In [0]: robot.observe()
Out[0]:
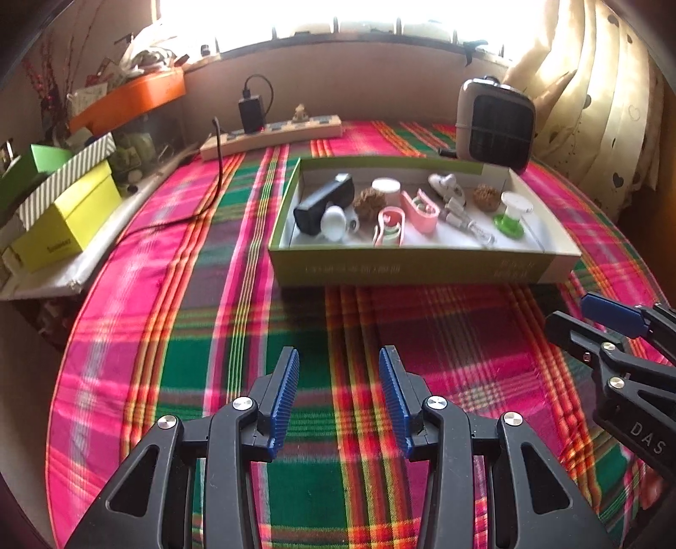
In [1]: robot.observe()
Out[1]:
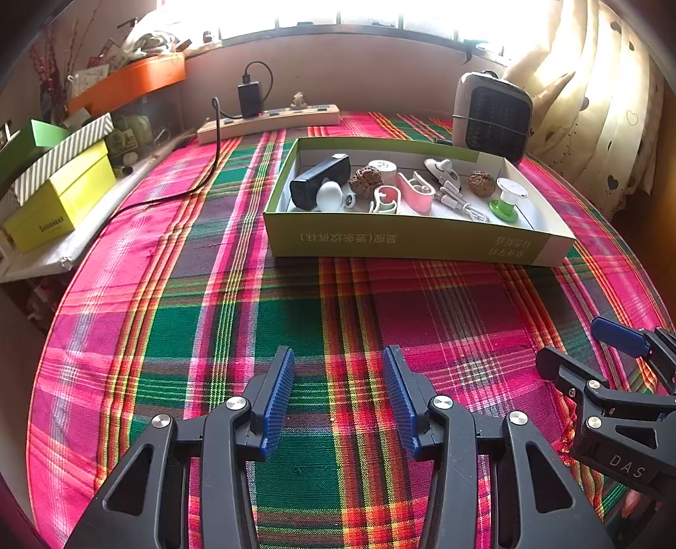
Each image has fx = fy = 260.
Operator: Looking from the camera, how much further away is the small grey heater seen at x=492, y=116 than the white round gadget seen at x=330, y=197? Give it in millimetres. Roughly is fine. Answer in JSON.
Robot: {"value_mm": 61}
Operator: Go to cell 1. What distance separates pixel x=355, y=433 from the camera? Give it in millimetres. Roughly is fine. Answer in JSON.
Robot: {"value_mm": 104}
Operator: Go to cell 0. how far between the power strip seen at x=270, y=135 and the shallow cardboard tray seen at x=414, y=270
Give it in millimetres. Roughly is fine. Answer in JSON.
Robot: {"value_mm": 362}
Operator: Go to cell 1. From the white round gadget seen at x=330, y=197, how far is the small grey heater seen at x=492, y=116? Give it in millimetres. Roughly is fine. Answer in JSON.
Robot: {"value_mm": 270}
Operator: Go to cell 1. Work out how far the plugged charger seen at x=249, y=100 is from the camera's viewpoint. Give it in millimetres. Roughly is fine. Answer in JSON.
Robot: {"value_mm": 344}
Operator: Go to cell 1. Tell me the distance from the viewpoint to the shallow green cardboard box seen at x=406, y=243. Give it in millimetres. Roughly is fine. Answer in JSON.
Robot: {"value_mm": 158}
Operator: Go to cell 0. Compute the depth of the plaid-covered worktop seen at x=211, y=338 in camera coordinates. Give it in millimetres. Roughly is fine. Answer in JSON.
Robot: {"value_mm": 154}
